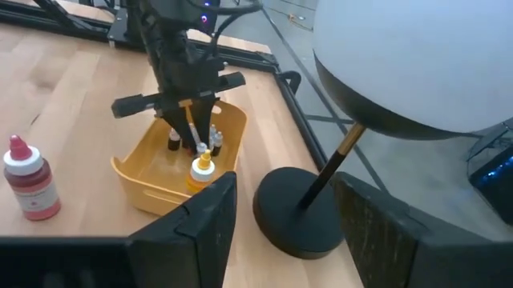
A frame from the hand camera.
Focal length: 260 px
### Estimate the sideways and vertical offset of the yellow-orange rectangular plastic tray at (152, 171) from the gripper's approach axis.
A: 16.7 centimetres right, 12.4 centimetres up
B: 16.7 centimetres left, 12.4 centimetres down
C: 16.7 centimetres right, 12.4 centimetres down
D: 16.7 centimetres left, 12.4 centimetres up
B

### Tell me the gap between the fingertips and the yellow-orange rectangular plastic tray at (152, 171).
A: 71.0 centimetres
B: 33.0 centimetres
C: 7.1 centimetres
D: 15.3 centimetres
B

